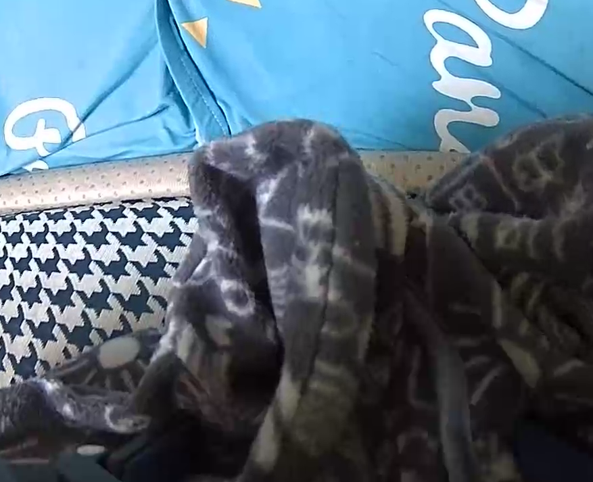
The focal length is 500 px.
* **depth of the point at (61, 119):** 0.317 m
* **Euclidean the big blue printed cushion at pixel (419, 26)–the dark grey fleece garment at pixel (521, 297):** 0.196 m
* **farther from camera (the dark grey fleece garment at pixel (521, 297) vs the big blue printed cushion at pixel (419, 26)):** The big blue printed cushion
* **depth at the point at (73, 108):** 0.312 m
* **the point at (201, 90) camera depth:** 0.288 m
